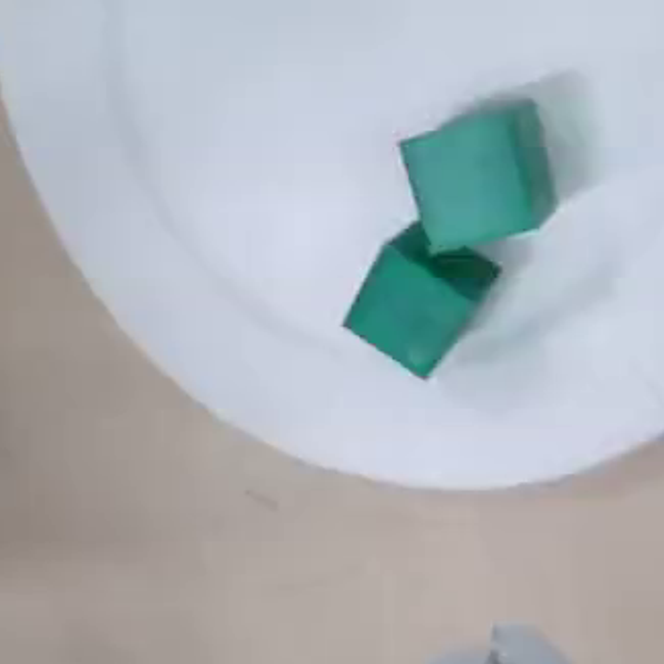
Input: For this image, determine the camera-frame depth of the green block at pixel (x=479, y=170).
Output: 13.4 centimetres.
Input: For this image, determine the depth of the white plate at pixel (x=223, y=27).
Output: 16.0 centimetres.
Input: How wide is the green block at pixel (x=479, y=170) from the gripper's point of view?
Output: That'd be about 2.7 centimetres.
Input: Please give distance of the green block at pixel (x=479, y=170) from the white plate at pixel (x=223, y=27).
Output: Best guess: 7.0 centimetres.
